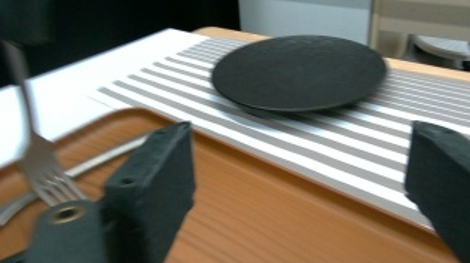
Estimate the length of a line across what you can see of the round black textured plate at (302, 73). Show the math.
Physical size ≈ 20.0 cm
Edges: (211, 77), (385, 69)
Apparent size = √((385 - 211)² + (77 - 69)²) = 174 px
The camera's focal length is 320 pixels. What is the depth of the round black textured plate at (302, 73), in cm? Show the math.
Depth = focal length × physical size / apparent size = 320 × 20.0 / 174 = 36.8 cm
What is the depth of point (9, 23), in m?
0.147
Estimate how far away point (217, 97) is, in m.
0.382
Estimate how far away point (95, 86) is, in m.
0.429
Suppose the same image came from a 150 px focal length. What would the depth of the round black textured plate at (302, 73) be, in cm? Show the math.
Depth = focal length × physical size / apparent size = 150 × 20.0 / 174 = 17.2 cm
